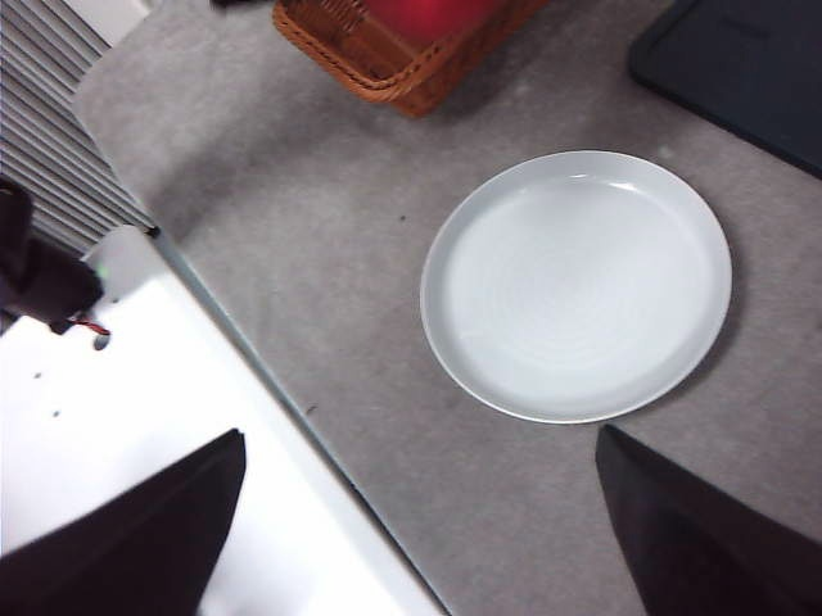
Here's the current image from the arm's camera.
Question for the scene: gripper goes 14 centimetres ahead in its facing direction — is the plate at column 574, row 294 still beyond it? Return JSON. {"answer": true}
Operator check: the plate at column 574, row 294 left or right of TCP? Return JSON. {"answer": "right"}
